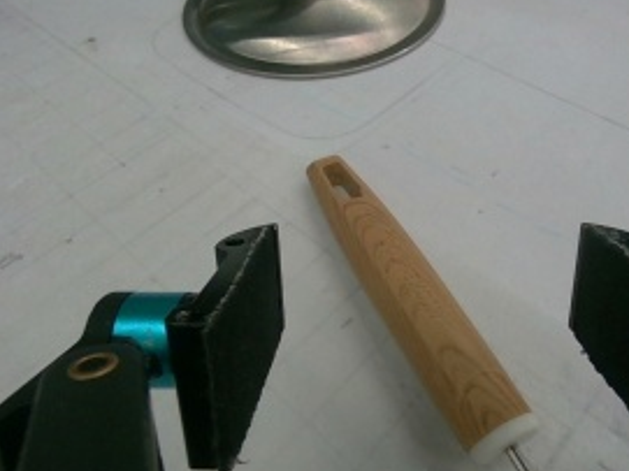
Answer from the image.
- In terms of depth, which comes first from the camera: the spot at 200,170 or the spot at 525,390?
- The spot at 525,390.
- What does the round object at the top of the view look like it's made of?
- It looks like it's made of shiny silver metal.
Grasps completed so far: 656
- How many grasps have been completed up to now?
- So far, 656 grasps have been completed.
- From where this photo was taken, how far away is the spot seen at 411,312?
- 14.1 cm.
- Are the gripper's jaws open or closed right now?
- The gripper is open, with a wide gap between its two jaws.
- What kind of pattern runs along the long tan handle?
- Wood grain
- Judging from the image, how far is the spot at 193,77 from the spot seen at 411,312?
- 17.7 cm.
